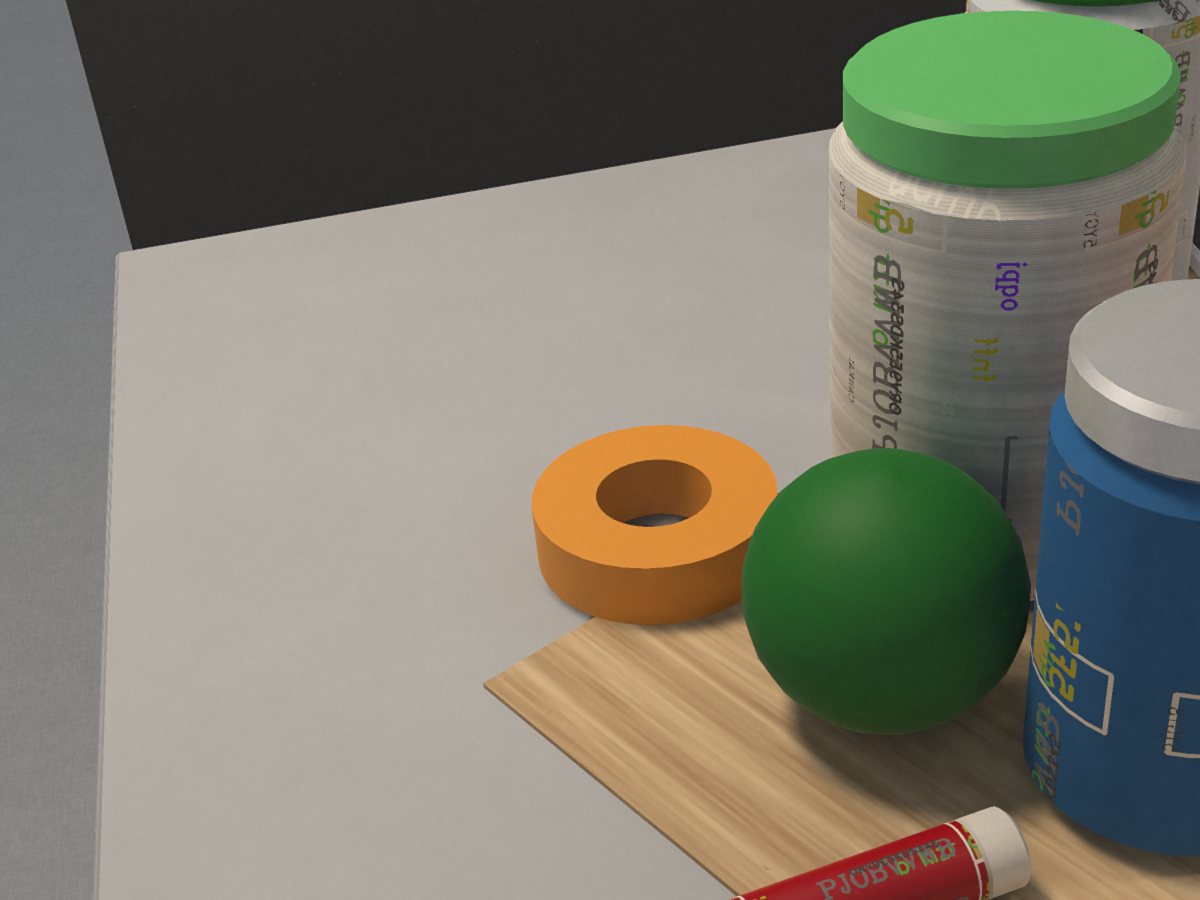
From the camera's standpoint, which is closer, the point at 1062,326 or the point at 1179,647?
the point at 1179,647

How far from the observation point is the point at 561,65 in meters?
0.812

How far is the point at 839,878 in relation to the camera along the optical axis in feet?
1.089

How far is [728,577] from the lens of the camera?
428 millimetres

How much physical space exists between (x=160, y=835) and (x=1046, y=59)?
0.908 feet

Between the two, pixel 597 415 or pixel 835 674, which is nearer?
pixel 835 674

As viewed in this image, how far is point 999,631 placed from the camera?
35.7cm

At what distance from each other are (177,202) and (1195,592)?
61.0cm

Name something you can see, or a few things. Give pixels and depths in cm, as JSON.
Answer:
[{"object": "jar", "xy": [990, 231], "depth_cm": 36.1}]

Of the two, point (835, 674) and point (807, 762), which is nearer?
point (835, 674)

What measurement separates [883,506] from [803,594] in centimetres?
2.6

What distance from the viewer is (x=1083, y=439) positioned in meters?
0.316

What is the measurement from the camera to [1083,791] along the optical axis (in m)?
0.348

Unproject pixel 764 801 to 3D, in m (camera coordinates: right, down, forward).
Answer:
(0.038, 0.081, 0.375)

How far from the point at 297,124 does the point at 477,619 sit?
1.401 feet

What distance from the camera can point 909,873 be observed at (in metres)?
0.333

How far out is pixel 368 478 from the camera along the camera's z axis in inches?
19.76

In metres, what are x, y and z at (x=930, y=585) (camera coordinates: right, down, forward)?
(0.071, 0.029, 0.349)
